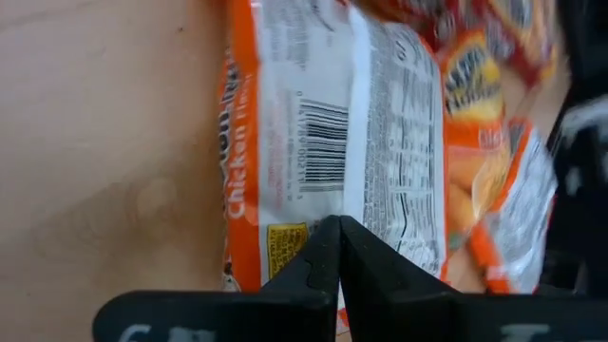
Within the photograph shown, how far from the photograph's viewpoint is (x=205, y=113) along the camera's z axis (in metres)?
0.10

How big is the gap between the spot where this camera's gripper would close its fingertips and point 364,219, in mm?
13

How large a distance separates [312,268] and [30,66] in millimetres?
85

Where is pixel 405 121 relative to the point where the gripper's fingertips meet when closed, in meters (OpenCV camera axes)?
(0.033, -0.043, 0.026)

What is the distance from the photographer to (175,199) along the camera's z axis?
0.09m

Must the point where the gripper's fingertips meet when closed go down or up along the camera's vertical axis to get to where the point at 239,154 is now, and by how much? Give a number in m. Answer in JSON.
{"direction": "up", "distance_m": 0.025}

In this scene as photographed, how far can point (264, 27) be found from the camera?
0.10 m

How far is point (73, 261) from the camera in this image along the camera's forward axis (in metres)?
0.08

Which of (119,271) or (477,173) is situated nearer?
(119,271)

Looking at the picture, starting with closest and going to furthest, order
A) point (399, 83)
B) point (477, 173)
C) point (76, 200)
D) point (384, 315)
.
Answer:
point (384, 315) → point (76, 200) → point (399, 83) → point (477, 173)

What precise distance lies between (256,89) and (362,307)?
6.9 centimetres

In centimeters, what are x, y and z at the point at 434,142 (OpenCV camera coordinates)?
(6.4, -1.6, 15.2)

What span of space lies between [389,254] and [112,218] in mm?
75

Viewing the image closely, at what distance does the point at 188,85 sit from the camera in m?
0.10

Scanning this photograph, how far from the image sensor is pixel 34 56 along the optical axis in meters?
0.08

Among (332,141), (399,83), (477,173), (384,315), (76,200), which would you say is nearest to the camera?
(384,315)

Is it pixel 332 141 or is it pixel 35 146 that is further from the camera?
pixel 332 141

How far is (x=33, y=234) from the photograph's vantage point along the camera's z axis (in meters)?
0.08

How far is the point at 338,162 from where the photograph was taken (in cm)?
10.7

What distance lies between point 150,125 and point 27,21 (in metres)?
0.04

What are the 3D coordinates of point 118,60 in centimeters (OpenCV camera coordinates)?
(-5.3, -3.2, 8.6)

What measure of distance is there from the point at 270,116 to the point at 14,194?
0.07 m

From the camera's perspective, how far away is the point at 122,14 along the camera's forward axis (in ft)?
0.28

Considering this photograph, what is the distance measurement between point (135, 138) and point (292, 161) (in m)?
0.05

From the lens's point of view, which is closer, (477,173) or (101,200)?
(101,200)

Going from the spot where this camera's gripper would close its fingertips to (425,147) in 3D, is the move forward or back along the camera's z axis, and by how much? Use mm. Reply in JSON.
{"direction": "forward", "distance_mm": 37}

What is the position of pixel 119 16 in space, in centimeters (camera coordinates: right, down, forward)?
(-5.3, -4.5, 8.7)
